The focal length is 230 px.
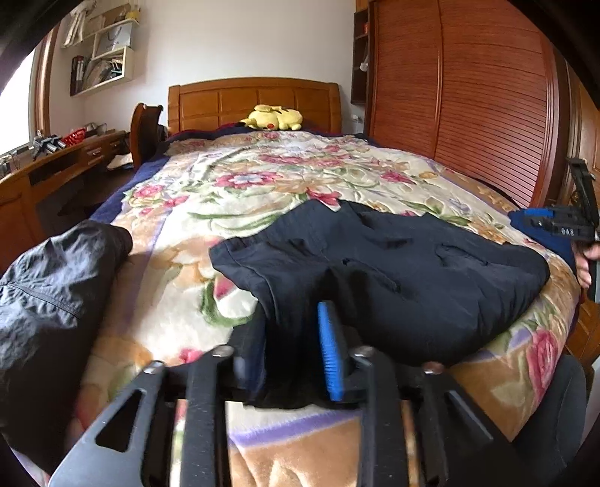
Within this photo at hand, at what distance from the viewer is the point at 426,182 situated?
0.75 metres

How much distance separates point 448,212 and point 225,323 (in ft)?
1.96

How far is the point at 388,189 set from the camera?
0.64 metres

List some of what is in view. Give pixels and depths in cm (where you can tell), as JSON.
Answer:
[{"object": "wooden desk", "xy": [56, 165]}, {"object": "wooden wardrobe", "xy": [469, 97]}, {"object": "yellow plush toy", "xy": [272, 118], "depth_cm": 143.0}, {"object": "floral blanket", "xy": [263, 195], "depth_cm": 53.9}, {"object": "folded black garment", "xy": [394, 274]}]

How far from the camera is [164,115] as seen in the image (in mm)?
1370

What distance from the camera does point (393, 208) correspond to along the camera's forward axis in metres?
0.51

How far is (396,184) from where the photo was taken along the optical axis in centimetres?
69.1

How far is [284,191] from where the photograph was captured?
1.848ft

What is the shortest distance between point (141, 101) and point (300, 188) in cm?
175.9

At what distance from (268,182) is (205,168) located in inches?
12.47

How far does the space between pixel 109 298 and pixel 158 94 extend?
6.165 ft

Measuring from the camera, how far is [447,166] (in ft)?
3.25

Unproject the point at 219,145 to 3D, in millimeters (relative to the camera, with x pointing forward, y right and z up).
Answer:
(1233, -440, 638)

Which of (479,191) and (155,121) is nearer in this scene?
(479,191)

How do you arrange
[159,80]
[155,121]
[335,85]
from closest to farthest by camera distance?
1. [155,121]
2. [159,80]
3. [335,85]

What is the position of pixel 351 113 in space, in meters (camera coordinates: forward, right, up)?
(1.860, 0.545, 1.308)

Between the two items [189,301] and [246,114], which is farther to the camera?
[246,114]

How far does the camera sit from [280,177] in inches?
26.62
